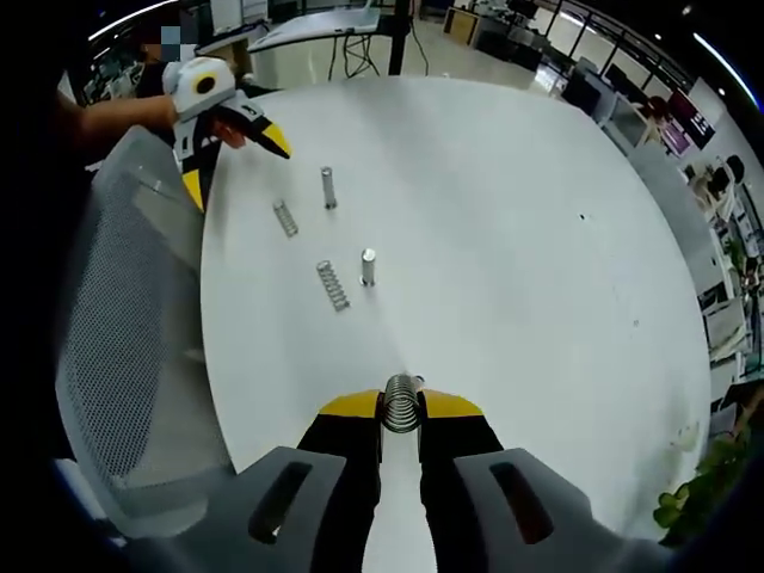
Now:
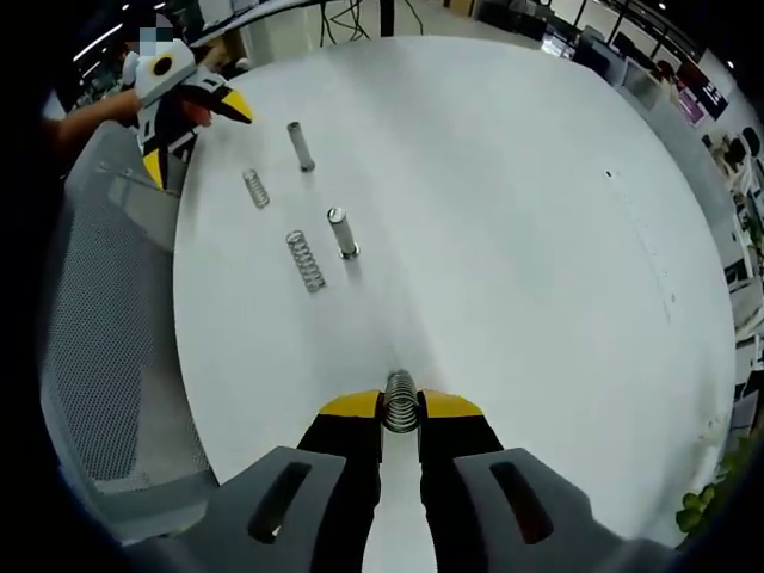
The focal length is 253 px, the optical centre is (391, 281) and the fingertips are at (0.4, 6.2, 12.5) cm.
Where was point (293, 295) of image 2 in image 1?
[318, 315]
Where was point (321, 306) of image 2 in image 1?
[343, 325]
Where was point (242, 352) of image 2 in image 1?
[272, 360]
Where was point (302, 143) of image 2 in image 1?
[330, 185]
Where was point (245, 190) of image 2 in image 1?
[274, 217]
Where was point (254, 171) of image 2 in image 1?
[283, 201]
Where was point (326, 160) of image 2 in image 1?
[347, 199]
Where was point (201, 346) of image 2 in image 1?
[230, 355]
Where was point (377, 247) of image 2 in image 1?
[390, 278]
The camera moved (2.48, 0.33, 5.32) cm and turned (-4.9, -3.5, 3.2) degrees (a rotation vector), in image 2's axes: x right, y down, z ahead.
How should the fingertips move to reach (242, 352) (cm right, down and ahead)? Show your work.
Match in image 1: (272, 360)
Lens distortion: too large to triangulate
Depth ~ 17.4 cm
Right of the camera ~ -12.1 cm
Down from the camera ~ 5.8 cm
From the fingertips = (right, down, depth) - fingertips = (-12.1, 5.8, 17.4) - (0.4, 6.2, 12.5) = (-12.5, -0.4, 4.9) cm
Between the fingers? no
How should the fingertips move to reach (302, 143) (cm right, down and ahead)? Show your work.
Match in image 1: (330, 185)
Lens distortion: too large to triangulate
Depth ~ 19.7 cm
Right of the camera ~ -8.2 cm
Down from the camera ~ -12.7 cm
From the fingertips = (right, down, depth) - fingertips = (-8.2, -12.7, 19.7) - (0.4, 6.2, 12.5) = (-8.6, -18.9, 7.2) cm
Between the fingers? no
